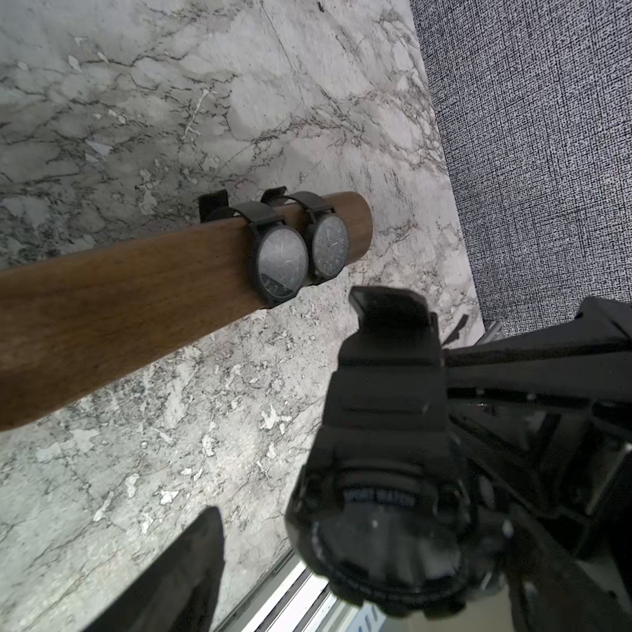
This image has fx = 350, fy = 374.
- closer to gripper tips (the stand at column 87, row 317, the black sport watch at column 387, row 525): The black sport watch
